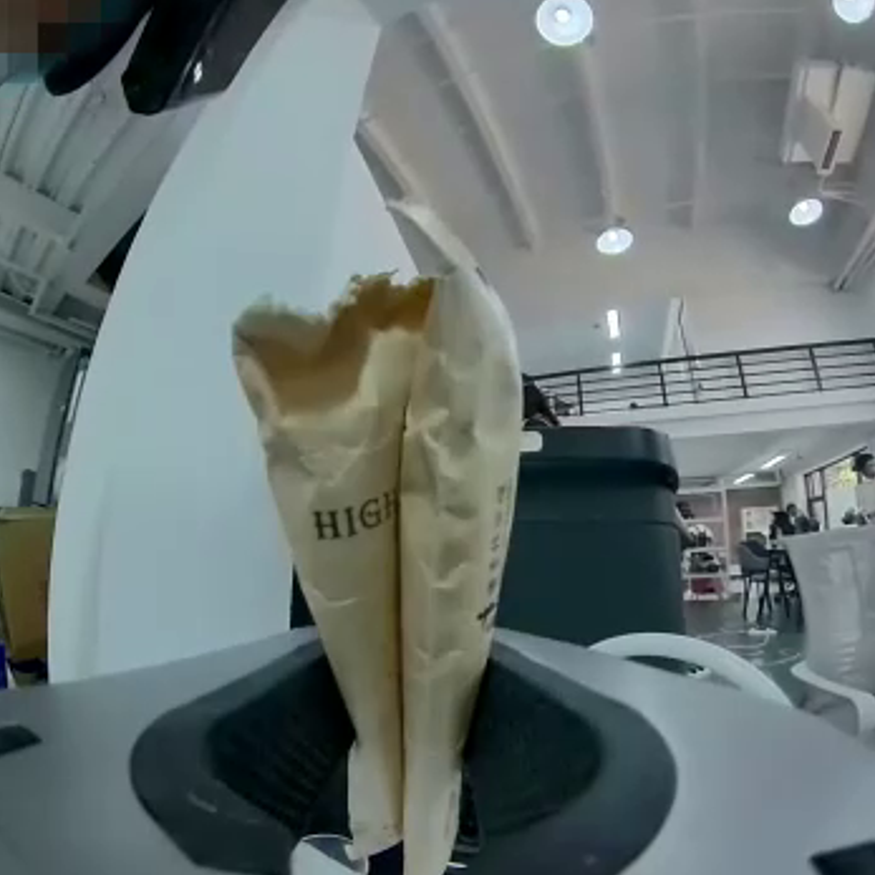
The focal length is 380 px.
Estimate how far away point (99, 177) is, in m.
1.48
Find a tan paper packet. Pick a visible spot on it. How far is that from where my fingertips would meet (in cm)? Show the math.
Where the fingertips would meet: at (380, 615), depth: about 10.7 cm
Tan paper packet: at (462, 419), depth: about 6.0 cm
Forward = object depth - fingertip depth = 6.0 - 10.7 = -4.7 cm
Right of the fingertips: about 1.6 cm
Down from the fingertips: about -5.6 cm
Total distance = sqrt(forward^2 + right^2 + down^2) = sqrt((-4.7)^2 + 1.6^2 + (-5.6)^2) = 7.5 cm
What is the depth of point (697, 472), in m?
4.88
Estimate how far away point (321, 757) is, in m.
0.08
